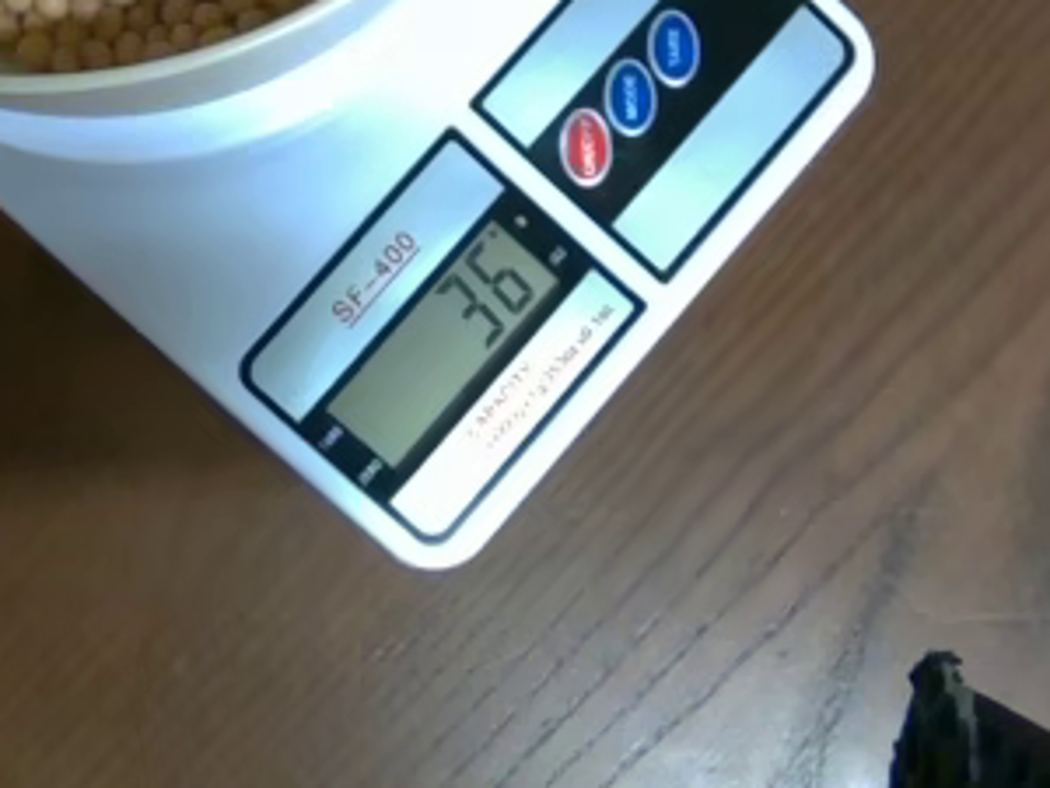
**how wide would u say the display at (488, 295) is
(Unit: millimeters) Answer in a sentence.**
A gripper closing on the display at (488, 295) needs an opening of about 20 mm.

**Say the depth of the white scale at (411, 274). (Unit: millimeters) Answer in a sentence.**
The camera depth at the white scale at (411, 274) is 237 mm.

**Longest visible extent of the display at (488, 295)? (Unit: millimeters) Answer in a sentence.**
A ruler laid along the display at (488, 295) would read about 53 mm.

